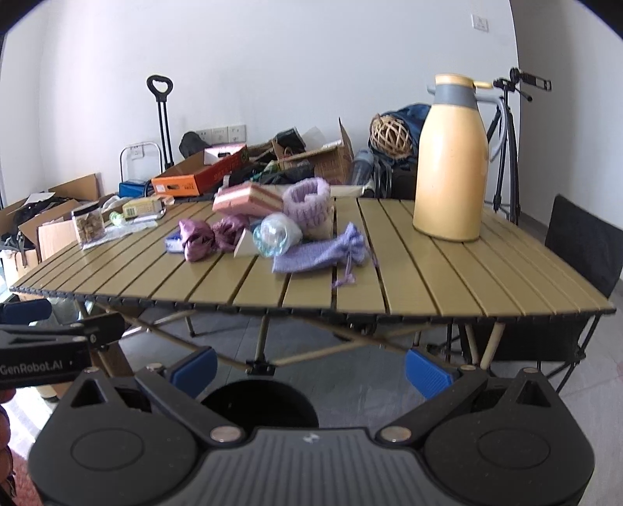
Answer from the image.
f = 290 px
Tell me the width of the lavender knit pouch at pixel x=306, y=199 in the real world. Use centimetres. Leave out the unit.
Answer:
7.8
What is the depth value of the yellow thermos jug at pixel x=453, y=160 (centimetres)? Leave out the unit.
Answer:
42.9
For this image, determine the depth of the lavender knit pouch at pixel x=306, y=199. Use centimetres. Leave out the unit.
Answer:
44.1
